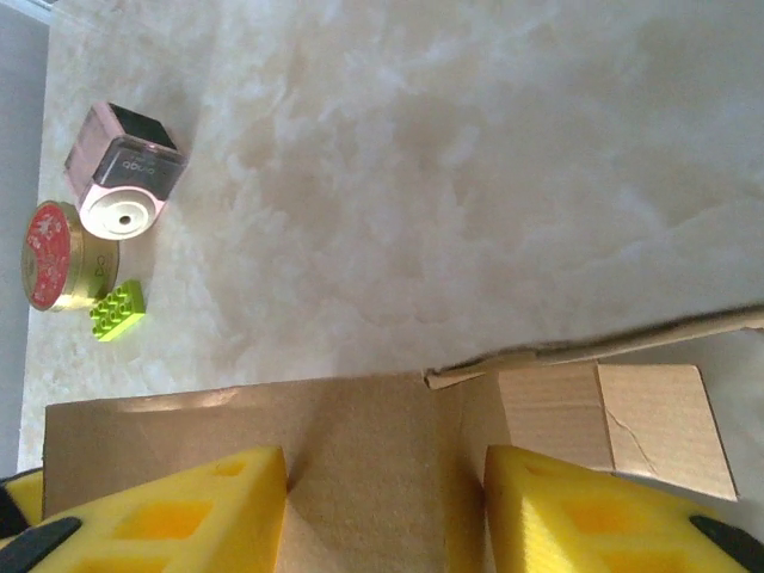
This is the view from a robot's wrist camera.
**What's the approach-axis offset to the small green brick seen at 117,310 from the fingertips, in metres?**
approx. 0.279 metres

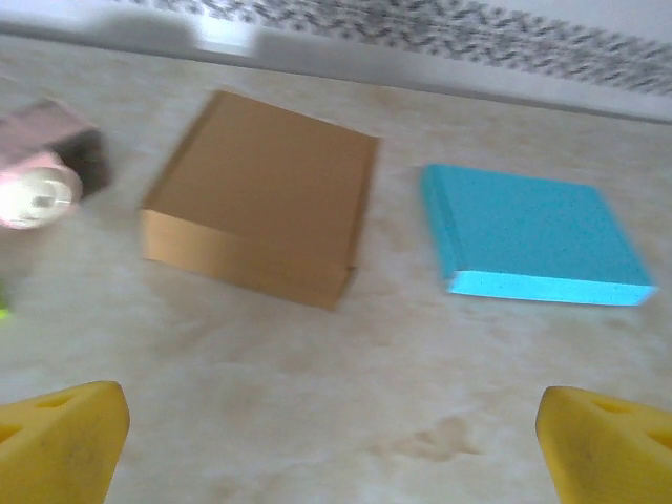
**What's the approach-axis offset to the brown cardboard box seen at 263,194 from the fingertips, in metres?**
approx. 0.222 metres

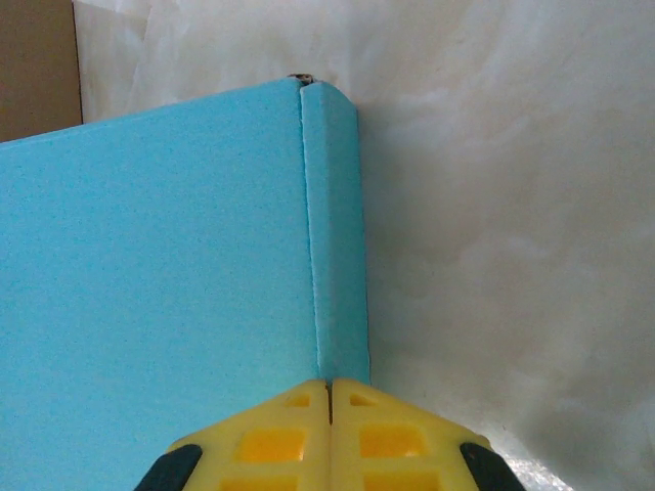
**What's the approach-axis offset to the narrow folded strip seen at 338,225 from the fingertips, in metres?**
approx. 0.020 metres

